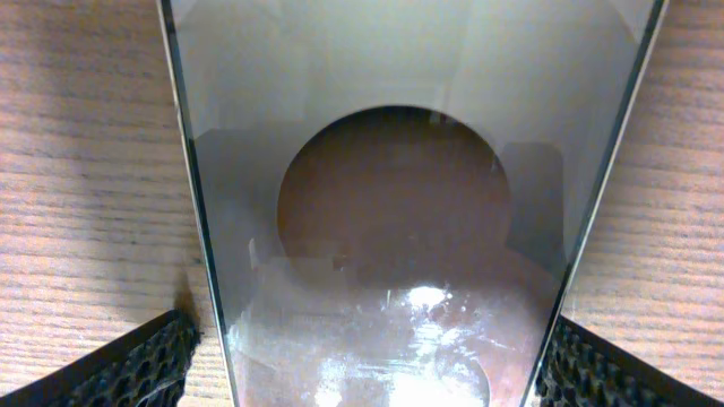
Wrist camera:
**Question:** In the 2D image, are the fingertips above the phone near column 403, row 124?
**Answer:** No.

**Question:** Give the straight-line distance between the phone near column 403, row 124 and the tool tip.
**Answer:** The fingertips are 55 millimetres from the phone near column 403, row 124.

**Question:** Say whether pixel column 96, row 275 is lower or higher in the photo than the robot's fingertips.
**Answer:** Pixel column 96, row 275 is higher in the photo.

